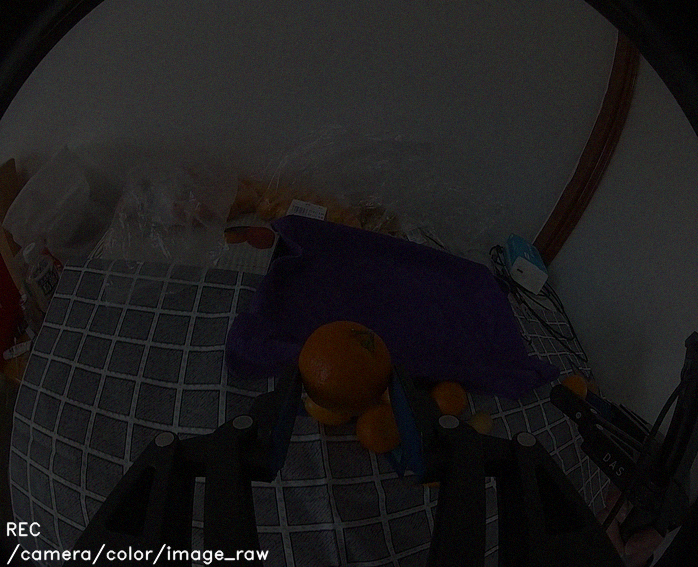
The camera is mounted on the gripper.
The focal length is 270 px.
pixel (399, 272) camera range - 0.38m
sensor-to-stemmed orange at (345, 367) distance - 0.10m
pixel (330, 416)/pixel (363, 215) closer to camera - pixel (330, 416)
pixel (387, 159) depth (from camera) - 0.40m
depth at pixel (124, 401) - 0.16m
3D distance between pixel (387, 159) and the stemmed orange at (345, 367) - 0.41m
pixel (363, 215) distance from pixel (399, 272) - 0.12m
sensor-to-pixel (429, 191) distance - 0.42m
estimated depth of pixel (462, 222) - 0.46m
